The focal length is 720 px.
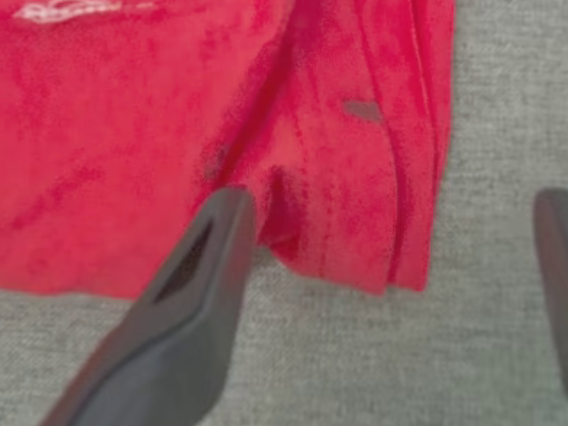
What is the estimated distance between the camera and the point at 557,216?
0.316 feet

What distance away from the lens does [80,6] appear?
147 mm

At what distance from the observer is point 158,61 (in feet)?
0.471

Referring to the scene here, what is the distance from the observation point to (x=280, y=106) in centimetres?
13.8

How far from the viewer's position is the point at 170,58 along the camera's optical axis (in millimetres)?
143

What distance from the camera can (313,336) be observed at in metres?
0.147

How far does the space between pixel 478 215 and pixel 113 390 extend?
88 millimetres

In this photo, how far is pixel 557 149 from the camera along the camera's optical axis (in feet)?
0.462

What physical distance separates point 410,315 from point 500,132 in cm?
4.2

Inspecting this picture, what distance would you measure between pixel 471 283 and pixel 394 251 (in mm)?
17

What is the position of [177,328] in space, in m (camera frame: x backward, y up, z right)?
(-0.084, -0.013, -0.012)

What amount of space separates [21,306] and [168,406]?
3.42 inches

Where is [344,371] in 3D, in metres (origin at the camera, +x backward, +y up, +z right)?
(-0.145, -0.032, 0.012)

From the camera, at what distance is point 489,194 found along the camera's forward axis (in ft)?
0.467

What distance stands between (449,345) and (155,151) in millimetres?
70

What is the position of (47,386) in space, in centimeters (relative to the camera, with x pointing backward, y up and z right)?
(-15.5, -3.5, -4.8)

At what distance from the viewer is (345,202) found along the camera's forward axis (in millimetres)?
138
